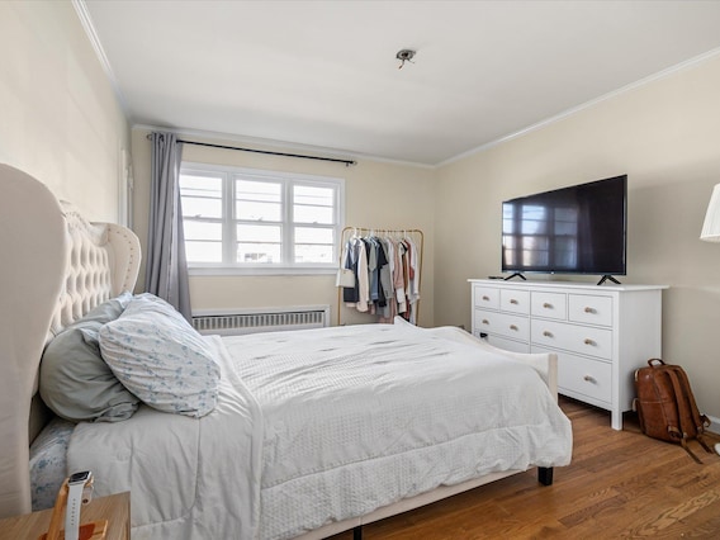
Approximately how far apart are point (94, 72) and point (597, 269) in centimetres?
360

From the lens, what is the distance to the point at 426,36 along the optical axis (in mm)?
2205

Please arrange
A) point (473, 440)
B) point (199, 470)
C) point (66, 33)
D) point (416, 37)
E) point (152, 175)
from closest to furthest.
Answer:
point (199, 470)
point (473, 440)
point (66, 33)
point (416, 37)
point (152, 175)

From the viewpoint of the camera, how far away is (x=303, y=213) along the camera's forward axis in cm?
442

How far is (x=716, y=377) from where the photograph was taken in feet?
7.61

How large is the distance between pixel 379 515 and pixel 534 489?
2.72 ft

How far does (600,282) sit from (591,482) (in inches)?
57.7

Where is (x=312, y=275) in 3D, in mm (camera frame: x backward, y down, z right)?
(-4423, 68, -545)

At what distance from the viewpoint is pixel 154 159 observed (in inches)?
146

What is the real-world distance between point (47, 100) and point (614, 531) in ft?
9.67

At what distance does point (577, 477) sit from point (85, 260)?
260 centimetres

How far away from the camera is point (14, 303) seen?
0.89 m

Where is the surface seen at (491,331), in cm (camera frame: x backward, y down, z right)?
(-349, 58, 124)

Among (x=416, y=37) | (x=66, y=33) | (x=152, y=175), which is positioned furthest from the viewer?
(x=152, y=175)

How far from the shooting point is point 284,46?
2348mm

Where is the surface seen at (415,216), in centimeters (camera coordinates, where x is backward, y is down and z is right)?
(-500, -72, 74)

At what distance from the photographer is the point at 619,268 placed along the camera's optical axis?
2.54m

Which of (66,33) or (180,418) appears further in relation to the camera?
(66,33)

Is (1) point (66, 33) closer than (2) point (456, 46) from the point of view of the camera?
Yes

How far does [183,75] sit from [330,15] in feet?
4.29

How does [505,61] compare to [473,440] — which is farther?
[505,61]

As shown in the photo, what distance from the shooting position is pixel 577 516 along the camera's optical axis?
5.12 ft

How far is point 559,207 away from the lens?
9.92 feet
